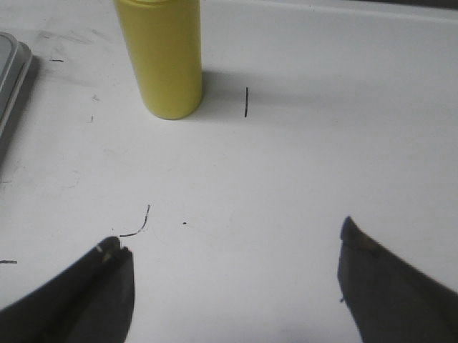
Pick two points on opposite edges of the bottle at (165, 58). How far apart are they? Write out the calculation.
Actual size ~ 5.8 cm
Edges: (131, 60), (200, 57)
Apparent size = sqrt((200 - 131)**2 + (60 - 57)**2) = 69 px
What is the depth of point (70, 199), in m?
0.32
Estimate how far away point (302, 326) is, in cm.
28.2
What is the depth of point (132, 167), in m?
0.33
